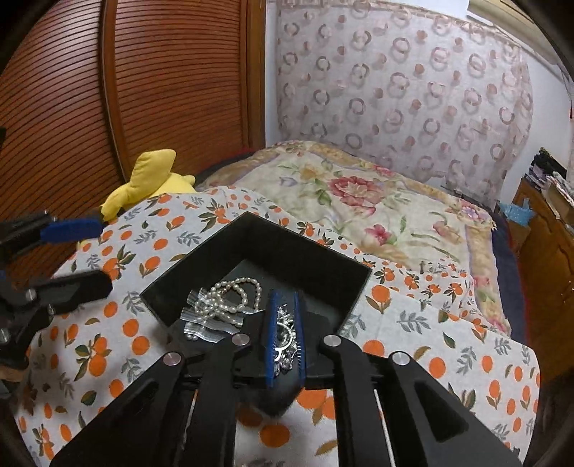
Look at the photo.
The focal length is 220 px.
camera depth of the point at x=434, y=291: 18 inches
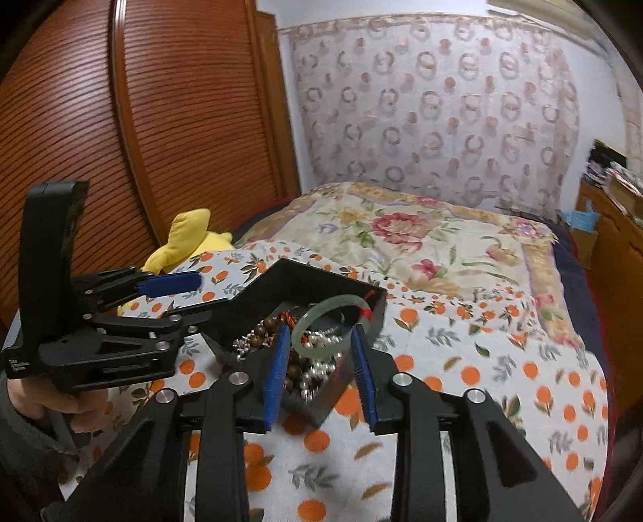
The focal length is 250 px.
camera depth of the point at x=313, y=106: 71 inches
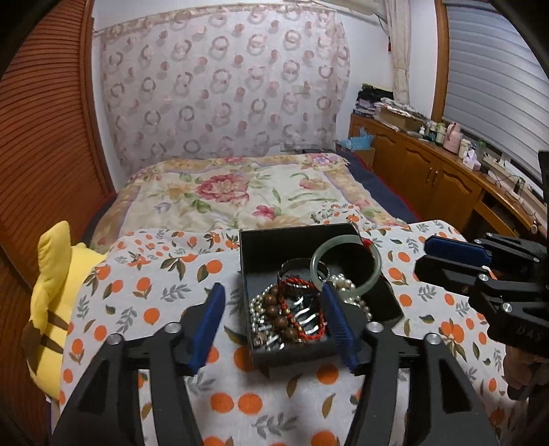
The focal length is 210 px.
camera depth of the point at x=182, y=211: 32 inches
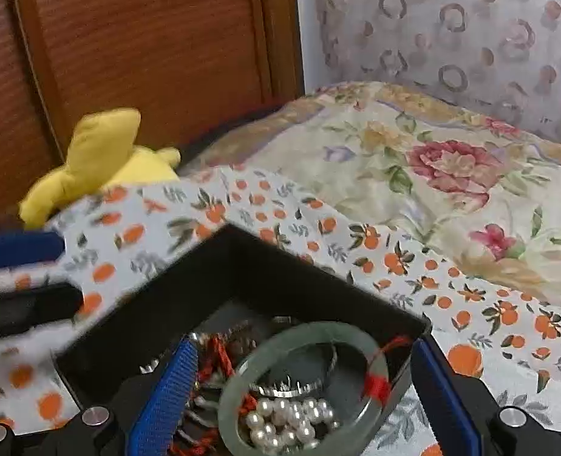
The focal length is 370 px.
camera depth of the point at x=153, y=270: 11 inches
